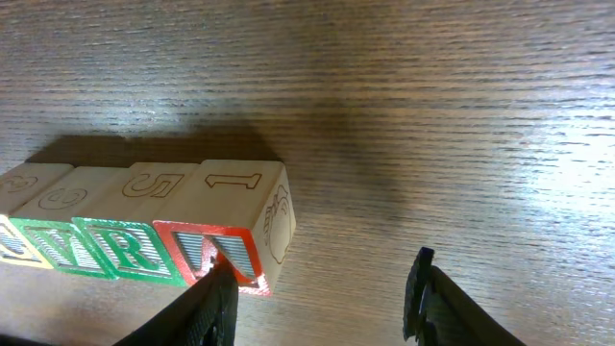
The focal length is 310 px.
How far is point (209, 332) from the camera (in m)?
0.076
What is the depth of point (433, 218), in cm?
10.2
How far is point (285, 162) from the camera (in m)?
0.102
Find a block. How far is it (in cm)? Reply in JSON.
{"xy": [233, 214], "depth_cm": 8.3}
